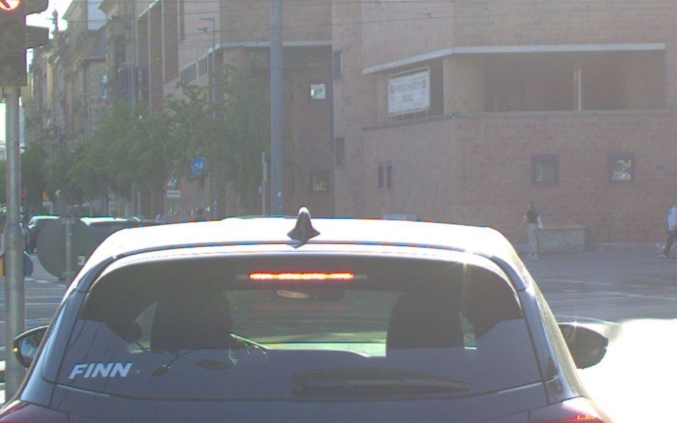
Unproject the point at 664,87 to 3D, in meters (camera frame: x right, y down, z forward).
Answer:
(10.57, -4.02, 76.27)

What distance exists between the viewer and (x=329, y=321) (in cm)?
568

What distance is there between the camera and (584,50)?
76.1 m

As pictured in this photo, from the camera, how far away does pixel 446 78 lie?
78270mm

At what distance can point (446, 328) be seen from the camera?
572 centimetres

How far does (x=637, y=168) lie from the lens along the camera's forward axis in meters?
75.6

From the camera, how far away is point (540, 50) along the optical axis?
75.2 metres

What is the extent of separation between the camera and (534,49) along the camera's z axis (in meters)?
74.5

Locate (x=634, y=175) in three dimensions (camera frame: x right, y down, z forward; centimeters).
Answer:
(946, -116, 7511)

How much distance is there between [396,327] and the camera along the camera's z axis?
5647mm

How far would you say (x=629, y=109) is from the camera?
74268 mm

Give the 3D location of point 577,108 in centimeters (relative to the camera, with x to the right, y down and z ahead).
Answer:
(757, -324, 7434)
